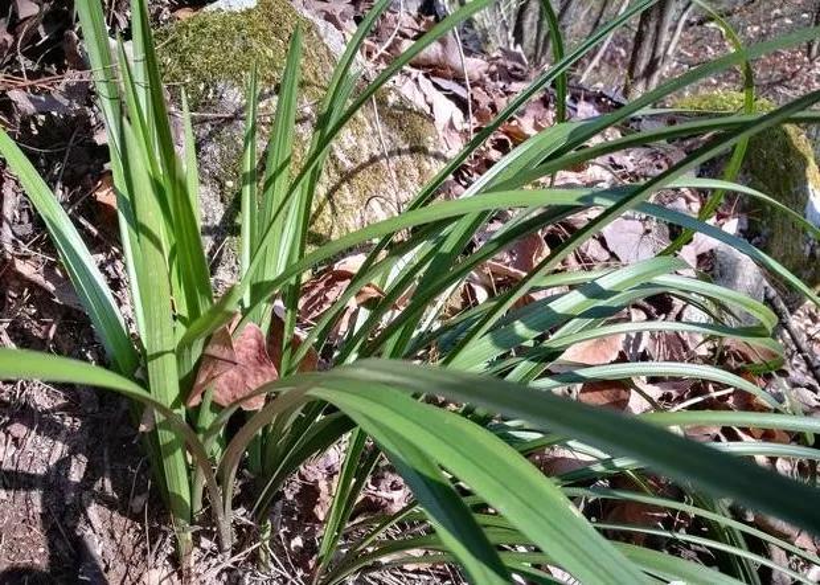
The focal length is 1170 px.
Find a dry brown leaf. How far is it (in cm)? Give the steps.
Position in the image: (234, 368)
Endpoints: (195, 405), (261, 330)
Size in pixels = √((261 - 195)² + (405 - 330)²) = 100 px
Physical size ≈ 7.1 cm
Distance from the camera = focal length × physical size / size in pixels = 1170 × 7.1 / 100 = 83.1 cm
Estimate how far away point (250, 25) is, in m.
1.083
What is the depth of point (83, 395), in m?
0.911
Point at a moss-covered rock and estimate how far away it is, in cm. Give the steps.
Position in the image: (778, 180)
Endpoints: (736, 91), (819, 285)
Size in pixels = √((819 - 736)² + (285 - 91)²) = 211 px
Physical size ≈ 25.6 cm
Distance from the camera = focal length × physical size / size in pixels = 1170 × 25.6 / 211 = 142.0 cm
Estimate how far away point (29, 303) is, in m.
0.940
